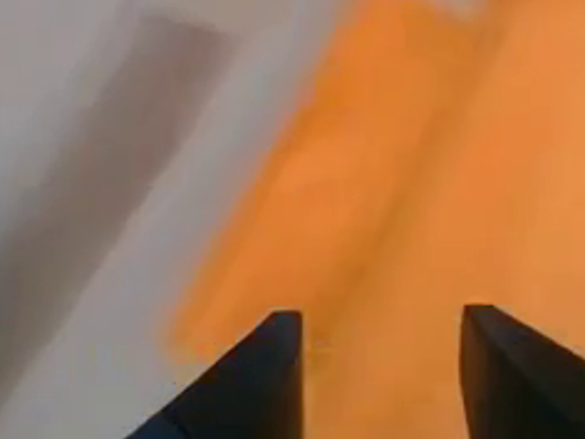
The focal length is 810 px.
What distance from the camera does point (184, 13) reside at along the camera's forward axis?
0.707 feet

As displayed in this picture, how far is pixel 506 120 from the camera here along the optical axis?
166 millimetres

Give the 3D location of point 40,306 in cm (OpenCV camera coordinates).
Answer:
(-5.9, 2.0, 18.9)

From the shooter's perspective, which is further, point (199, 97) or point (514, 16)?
point (199, 97)

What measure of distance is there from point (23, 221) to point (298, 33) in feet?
0.28

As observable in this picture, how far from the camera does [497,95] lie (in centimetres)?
16.9

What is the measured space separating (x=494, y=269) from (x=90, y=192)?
0.330ft

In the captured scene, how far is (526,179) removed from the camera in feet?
0.53

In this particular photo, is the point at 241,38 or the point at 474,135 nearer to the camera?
the point at 474,135

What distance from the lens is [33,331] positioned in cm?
18.8

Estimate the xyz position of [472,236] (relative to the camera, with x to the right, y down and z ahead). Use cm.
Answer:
(3.6, 0.3, 15.9)

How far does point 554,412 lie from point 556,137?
3.94 inches

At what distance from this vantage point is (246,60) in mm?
205

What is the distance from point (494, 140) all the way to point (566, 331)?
42 millimetres

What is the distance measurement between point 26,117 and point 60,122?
0.42 inches

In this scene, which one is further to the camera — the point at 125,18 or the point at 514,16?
the point at 125,18

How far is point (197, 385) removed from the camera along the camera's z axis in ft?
0.27

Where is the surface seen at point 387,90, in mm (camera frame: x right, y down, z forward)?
(20, -27, 170)

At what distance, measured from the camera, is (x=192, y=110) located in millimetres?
203

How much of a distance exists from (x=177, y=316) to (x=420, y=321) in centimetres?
5.5

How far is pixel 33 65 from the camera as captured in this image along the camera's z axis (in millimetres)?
219
